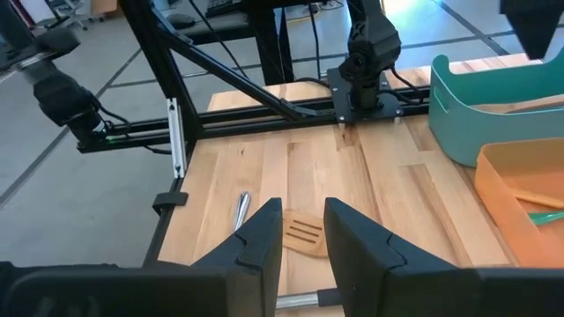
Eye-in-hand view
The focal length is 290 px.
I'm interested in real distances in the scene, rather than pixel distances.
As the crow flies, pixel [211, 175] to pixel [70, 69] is 391 centimetres.
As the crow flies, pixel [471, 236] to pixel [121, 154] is 215 centimetres.
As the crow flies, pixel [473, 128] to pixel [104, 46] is 460 centimetres.
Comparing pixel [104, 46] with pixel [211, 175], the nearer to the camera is pixel [211, 175].
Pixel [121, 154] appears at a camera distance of 202 centimetres.
